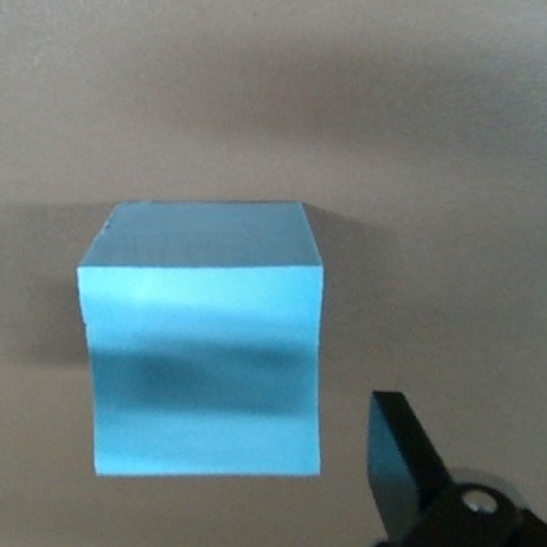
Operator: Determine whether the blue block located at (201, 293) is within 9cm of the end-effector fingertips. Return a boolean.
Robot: True
